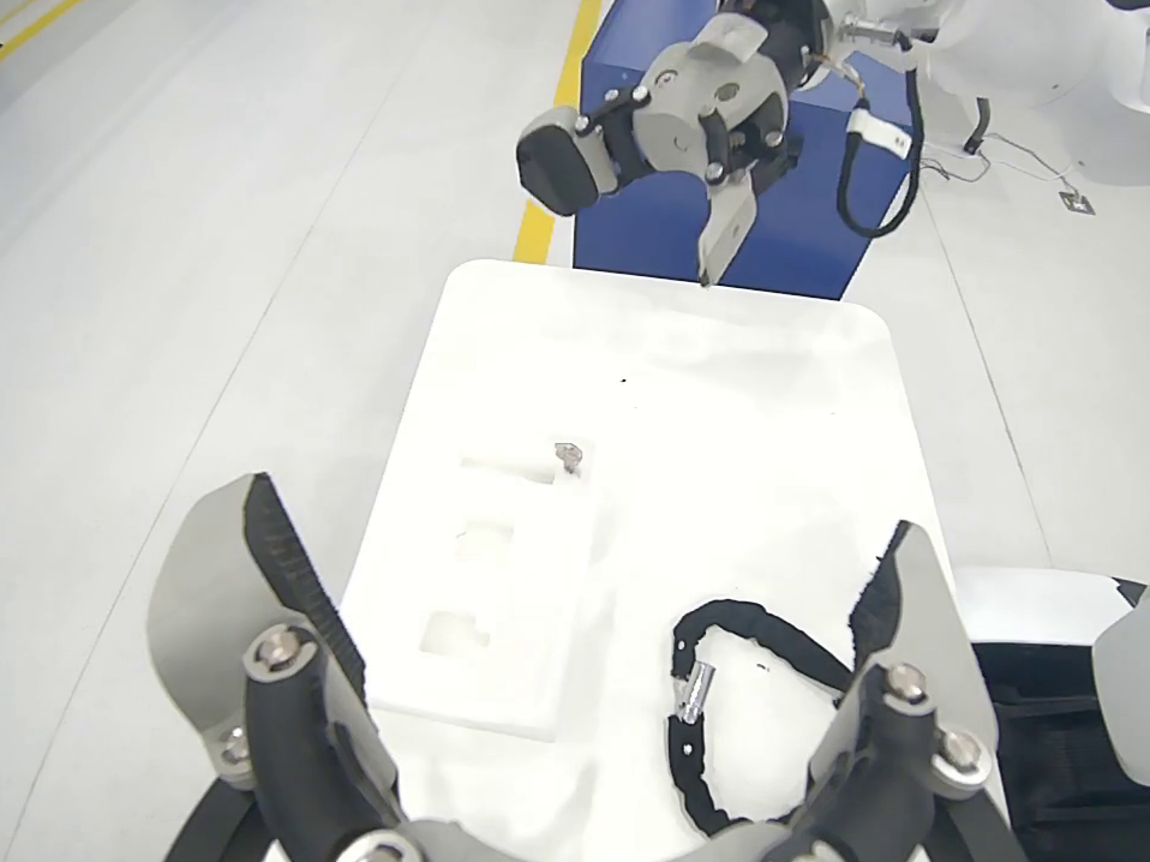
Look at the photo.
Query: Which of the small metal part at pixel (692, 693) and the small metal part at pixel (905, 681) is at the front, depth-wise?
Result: the small metal part at pixel (905, 681)
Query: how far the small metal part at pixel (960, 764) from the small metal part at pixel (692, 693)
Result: approximately 41.7 centimeters
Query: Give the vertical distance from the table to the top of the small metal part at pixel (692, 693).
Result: approximately 3.9 centimeters
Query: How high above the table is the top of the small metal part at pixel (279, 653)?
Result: approximately 42.8 centimeters
